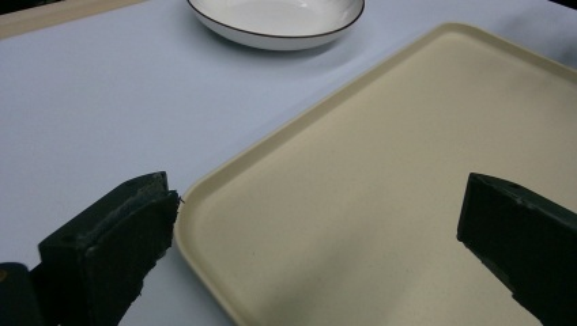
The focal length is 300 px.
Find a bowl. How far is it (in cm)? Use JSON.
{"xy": [275, 19], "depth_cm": 33.5}
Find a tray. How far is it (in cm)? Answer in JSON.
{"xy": [380, 170], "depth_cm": 21.3}
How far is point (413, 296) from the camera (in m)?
0.161
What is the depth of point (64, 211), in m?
0.179
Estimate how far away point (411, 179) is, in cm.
21.0
